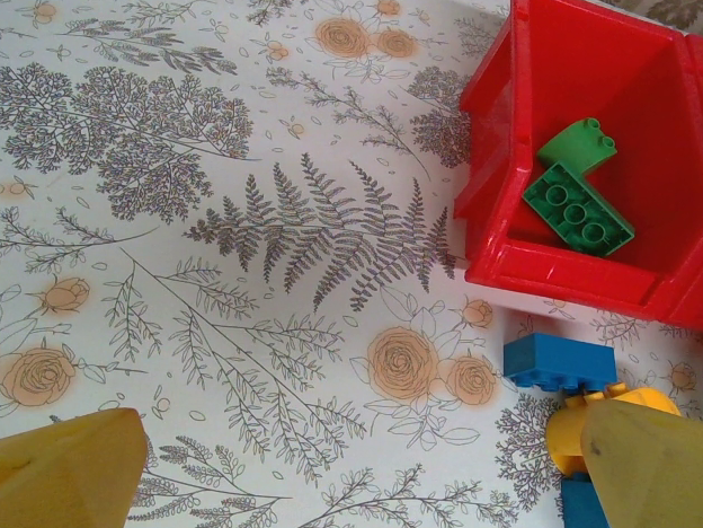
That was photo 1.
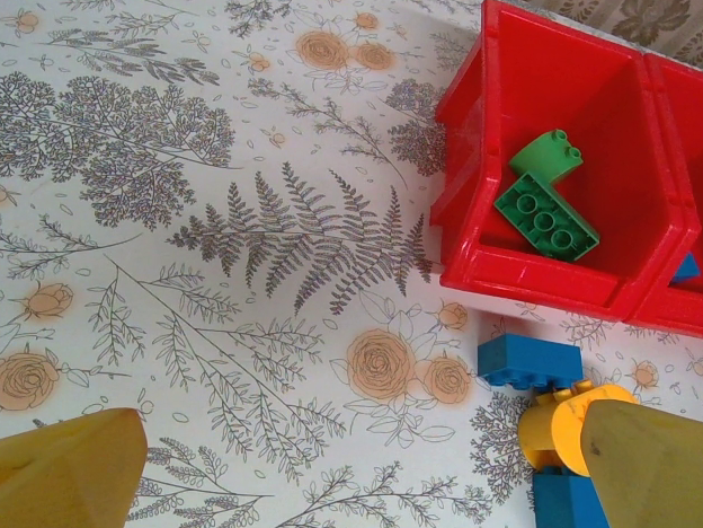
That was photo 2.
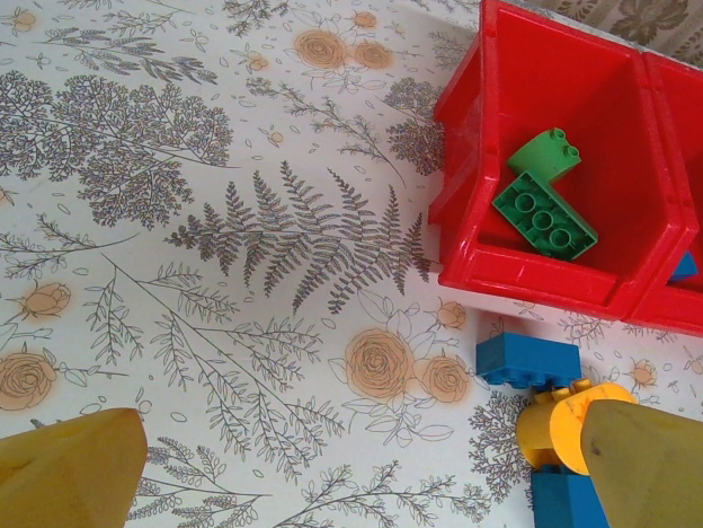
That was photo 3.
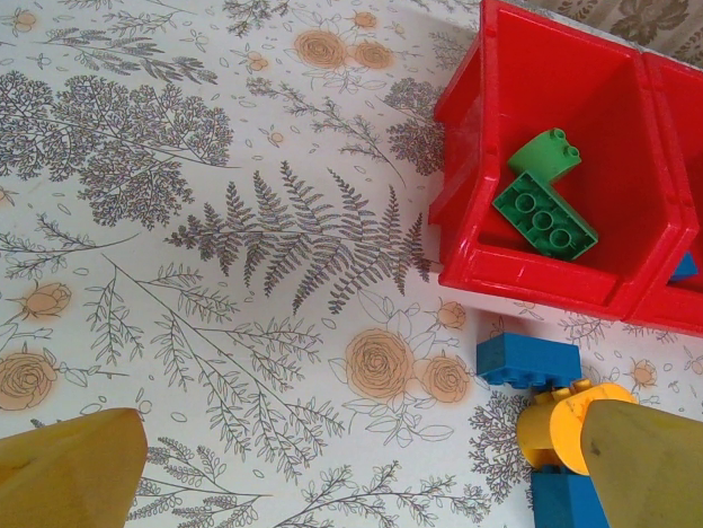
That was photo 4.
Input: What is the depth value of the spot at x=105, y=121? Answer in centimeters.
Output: 26.7 cm.
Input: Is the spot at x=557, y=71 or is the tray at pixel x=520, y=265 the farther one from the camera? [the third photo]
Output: the spot at x=557, y=71
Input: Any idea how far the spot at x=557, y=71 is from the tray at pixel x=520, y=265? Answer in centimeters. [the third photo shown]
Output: Around 15.7 cm.
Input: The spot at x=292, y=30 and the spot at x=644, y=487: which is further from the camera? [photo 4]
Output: The spot at x=292, y=30 lies farther out.
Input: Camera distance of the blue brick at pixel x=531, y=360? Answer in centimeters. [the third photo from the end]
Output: Depth: 23.6 cm.
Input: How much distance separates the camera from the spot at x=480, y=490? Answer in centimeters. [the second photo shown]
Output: The depth is 23.4 cm.
